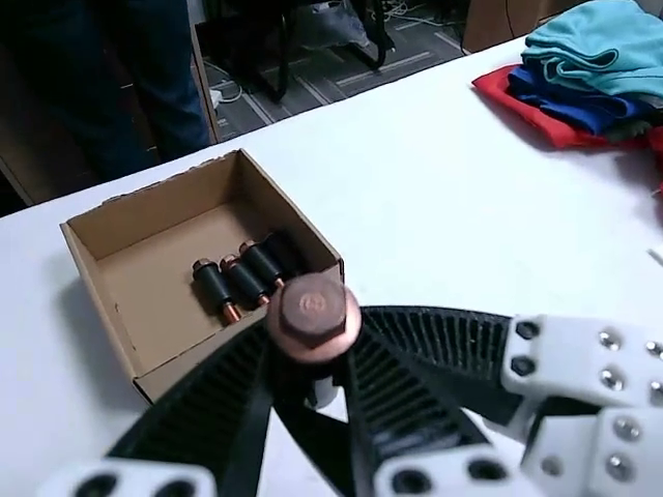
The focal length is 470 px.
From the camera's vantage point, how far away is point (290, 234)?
38.2cm

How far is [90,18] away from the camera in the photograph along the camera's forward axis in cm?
75.4

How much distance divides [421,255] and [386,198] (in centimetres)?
7.3

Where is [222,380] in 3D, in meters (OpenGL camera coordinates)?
(-0.024, -0.029, -0.102)

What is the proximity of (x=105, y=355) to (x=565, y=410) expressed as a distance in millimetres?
318

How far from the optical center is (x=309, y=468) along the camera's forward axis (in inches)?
11.26

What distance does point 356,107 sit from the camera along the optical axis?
529 mm

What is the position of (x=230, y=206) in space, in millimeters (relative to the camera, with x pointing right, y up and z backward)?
(-94, 39, -431)

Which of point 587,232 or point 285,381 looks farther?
point 587,232

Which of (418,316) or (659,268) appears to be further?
(659,268)

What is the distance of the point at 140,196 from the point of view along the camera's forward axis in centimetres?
37.8

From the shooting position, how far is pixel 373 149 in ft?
1.585

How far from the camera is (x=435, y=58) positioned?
197.9cm

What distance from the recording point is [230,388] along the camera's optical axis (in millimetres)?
99

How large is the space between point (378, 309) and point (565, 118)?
41.0cm

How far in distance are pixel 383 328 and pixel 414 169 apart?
1.112 feet

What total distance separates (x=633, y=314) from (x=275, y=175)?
0.325 metres

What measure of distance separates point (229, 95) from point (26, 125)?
846mm

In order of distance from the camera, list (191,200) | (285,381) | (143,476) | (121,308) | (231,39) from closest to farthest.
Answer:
(143,476)
(285,381)
(121,308)
(191,200)
(231,39)

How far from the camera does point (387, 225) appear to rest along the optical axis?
41.6 cm

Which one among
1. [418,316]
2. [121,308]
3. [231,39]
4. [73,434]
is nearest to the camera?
[418,316]

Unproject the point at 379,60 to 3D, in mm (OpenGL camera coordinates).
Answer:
(192, 755, -1884)

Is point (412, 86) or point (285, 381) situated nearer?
point (285, 381)
